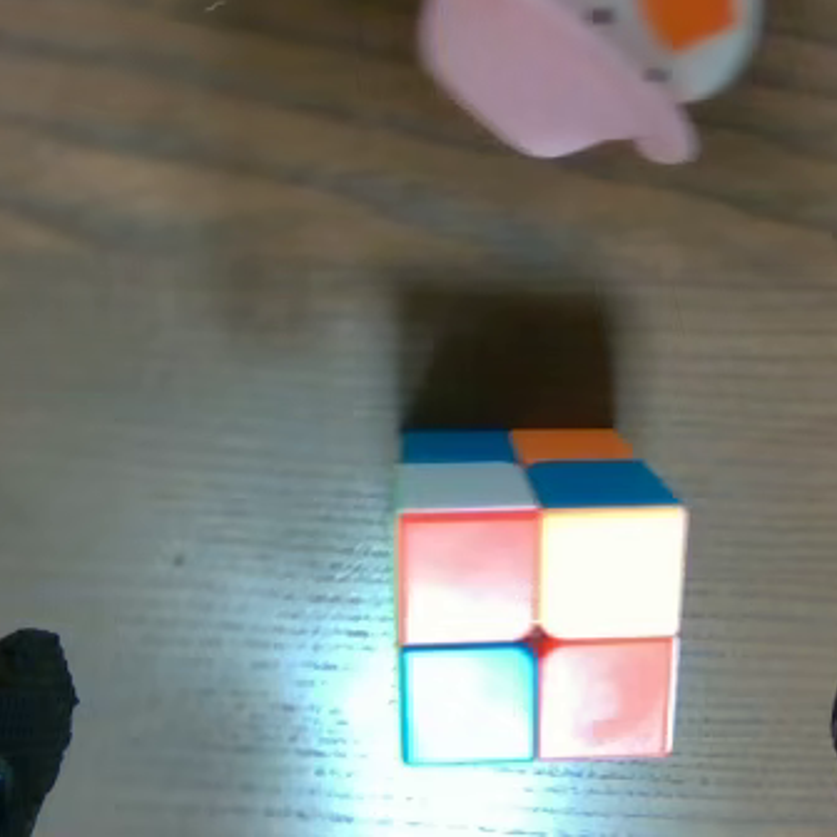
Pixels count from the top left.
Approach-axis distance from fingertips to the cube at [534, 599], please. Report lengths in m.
0.038
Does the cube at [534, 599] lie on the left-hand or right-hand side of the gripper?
right
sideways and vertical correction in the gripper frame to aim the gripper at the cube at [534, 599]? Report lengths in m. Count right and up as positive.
[0.017, -0.021]
